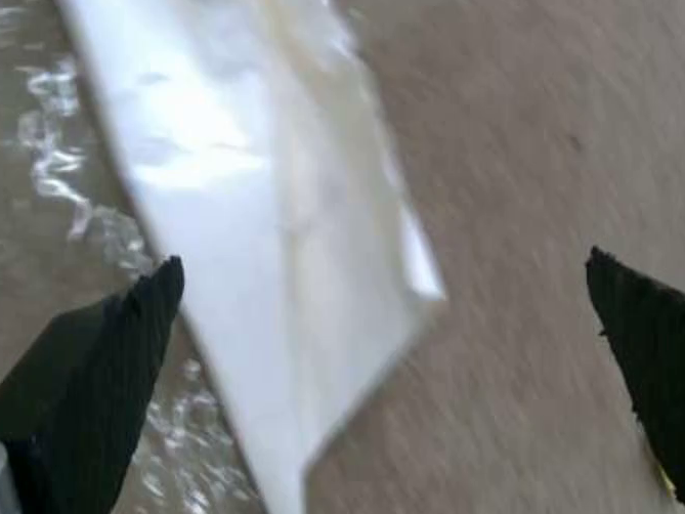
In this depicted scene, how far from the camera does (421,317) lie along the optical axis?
0.26 metres

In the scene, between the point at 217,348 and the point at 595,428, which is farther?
the point at 595,428

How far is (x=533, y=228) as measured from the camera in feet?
0.96

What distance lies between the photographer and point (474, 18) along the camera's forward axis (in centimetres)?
27.6

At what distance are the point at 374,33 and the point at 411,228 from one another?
0.243ft

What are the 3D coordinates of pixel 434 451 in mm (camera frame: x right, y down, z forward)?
(48, 76, 256)

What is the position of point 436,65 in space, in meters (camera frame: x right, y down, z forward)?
(0.050, -0.076, 0.264)

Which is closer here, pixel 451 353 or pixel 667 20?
pixel 451 353

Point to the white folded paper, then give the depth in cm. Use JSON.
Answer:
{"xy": [265, 216], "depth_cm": 21.3}

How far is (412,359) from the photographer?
0.25 meters

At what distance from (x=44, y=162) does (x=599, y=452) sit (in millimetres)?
327

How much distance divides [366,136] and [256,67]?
5.8cm

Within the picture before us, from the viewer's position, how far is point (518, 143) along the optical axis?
290 millimetres

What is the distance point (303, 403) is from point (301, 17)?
12.9cm

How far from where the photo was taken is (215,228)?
0.21 meters

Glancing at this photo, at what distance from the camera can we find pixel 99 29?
19.0 cm

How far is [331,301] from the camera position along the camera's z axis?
0.23 metres

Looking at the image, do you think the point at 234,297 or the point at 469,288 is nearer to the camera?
the point at 234,297
